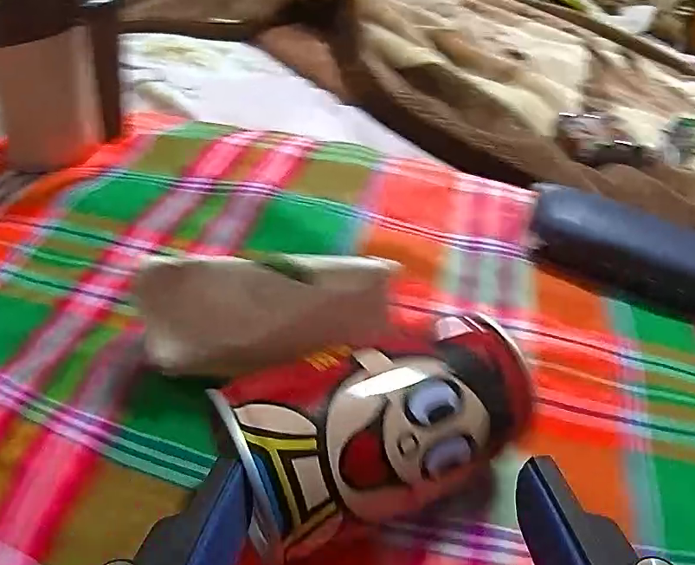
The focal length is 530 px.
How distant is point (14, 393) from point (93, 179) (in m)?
0.169

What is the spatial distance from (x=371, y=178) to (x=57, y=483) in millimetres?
244

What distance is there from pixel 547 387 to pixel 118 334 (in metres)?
0.179

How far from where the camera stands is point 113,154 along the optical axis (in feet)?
1.090

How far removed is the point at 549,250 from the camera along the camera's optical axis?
27.3 centimetres

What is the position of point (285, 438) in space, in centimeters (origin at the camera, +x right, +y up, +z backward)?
(-1.4, -3.4, -11.2)

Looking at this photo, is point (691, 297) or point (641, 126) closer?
point (691, 297)

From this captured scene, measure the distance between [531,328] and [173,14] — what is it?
2.447ft

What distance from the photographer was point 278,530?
10.7 centimetres

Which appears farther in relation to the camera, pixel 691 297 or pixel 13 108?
pixel 13 108

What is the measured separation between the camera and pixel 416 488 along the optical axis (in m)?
0.123

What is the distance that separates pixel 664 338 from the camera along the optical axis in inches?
9.24

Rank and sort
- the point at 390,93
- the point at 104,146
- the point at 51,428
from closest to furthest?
1. the point at 51,428
2. the point at 104,146
3. the point at 390,93

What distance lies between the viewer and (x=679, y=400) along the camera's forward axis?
0.665 ft

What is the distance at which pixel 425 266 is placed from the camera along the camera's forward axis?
0.259 meters

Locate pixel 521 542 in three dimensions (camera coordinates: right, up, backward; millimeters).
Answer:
(56, -83, -151)

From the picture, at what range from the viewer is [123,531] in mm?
144

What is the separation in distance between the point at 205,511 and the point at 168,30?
0.803m

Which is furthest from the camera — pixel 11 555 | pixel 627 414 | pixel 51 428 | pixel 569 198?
pixel 569 198

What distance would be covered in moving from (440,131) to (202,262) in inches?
14.89

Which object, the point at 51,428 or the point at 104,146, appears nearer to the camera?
the point at 51,428

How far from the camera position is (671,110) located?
2.796 ft

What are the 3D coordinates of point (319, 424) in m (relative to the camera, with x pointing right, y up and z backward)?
(-0.006, -0.031, -0.116)
